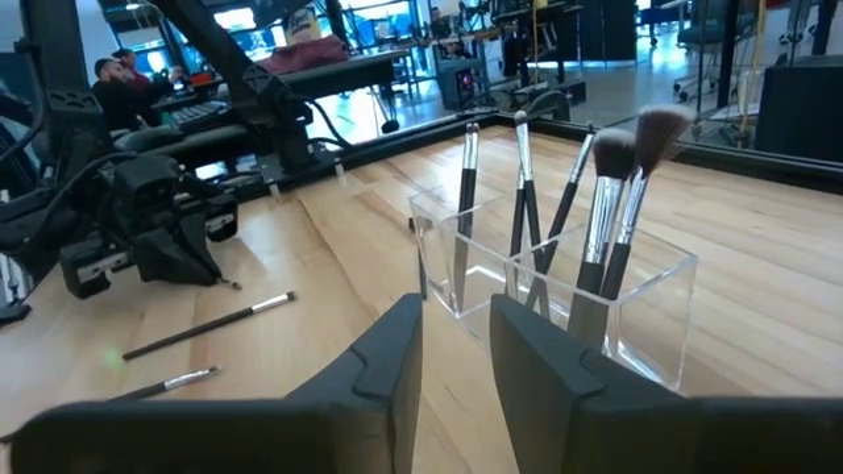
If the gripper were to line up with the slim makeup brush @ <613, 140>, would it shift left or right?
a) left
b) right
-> b)
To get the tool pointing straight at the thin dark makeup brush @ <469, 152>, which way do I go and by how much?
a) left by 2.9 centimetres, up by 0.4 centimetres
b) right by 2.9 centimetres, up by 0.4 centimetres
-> b)
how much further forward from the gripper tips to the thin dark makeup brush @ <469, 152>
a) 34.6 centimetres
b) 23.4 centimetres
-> b)
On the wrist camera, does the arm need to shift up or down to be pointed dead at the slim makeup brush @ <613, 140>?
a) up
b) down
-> a)
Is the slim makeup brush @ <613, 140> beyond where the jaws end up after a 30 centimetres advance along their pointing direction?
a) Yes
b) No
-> b)
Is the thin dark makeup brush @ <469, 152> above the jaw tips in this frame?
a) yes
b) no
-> a)
